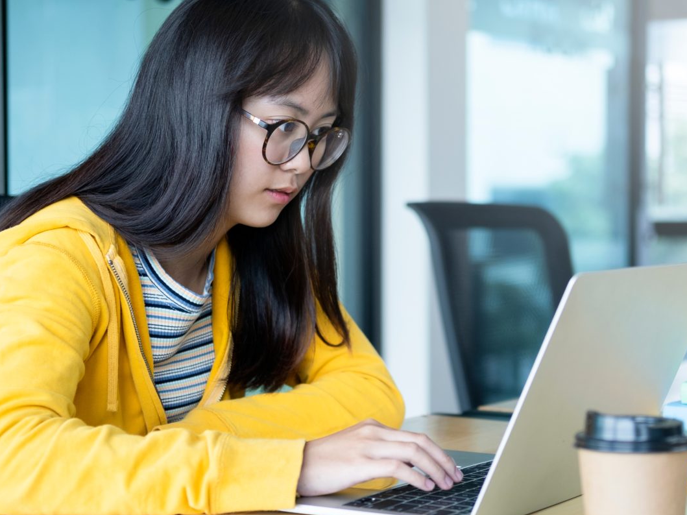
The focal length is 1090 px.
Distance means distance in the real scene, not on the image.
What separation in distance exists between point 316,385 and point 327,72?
36 centimetres

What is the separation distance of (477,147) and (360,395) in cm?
272

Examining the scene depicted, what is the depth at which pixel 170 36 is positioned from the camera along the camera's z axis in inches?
47.6

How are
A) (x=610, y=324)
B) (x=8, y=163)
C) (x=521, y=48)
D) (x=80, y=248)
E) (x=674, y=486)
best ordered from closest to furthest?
(x=674, y=486)
(x=610, y=324)
(x=80, y=248)
(x=8, y=163)
(x=521, y=48)

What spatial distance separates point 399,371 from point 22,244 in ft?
8.38

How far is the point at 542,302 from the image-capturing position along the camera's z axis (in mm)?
1931

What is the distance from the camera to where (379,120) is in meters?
3.54

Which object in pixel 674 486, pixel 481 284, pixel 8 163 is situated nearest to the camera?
pixel 674 486

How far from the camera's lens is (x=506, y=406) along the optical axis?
58.9 inches

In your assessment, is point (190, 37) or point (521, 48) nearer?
point (190, 37)

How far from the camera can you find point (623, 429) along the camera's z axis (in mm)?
621

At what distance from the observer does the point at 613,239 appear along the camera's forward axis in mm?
4784

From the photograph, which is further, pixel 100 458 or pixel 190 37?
pixel 190 37

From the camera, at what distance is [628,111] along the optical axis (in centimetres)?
484

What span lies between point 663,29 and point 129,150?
4064mm

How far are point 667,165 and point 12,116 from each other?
10.6ft

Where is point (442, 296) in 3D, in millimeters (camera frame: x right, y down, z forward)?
(160, 63, 1753)

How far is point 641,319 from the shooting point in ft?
2.72

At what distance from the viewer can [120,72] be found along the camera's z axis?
9.07 ft

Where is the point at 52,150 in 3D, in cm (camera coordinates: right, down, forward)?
(-69, -25, 261)

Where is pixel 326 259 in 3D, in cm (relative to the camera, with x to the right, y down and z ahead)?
(-2, 0, 147)

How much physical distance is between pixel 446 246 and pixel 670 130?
340 centimetres

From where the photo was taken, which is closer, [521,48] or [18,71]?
[18,71]
